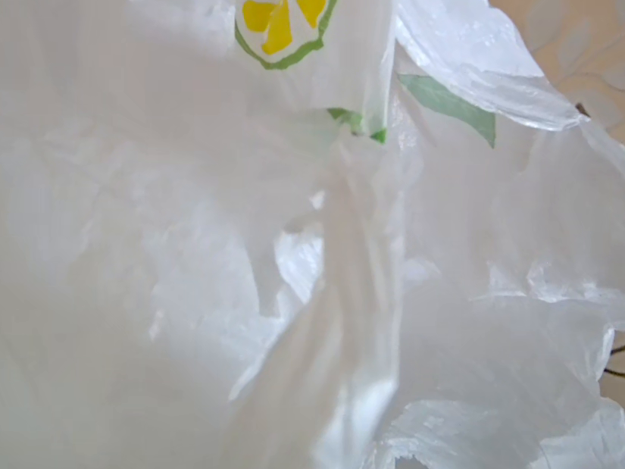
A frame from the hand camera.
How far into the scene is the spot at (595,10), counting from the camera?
approximately 58.9cm
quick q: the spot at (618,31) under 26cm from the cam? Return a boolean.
false
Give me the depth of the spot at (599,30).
approximately 58.9cm
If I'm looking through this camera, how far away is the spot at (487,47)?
approximately 18.4cm
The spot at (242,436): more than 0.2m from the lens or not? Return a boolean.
false
